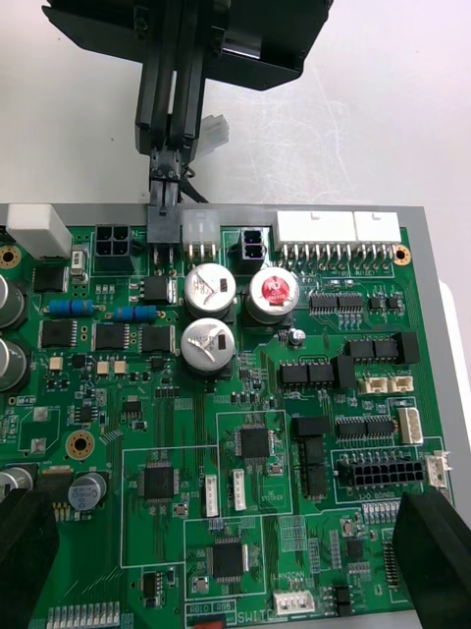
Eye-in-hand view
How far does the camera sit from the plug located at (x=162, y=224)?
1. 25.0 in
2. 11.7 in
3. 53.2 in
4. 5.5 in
4.
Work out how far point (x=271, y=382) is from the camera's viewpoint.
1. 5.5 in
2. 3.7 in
1.
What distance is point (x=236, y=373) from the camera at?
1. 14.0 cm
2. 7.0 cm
1.
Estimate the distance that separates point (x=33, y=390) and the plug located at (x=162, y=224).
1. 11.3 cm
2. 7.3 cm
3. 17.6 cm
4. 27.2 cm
2.
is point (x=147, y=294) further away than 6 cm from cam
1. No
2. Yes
2.
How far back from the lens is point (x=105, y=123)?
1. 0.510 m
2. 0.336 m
2.
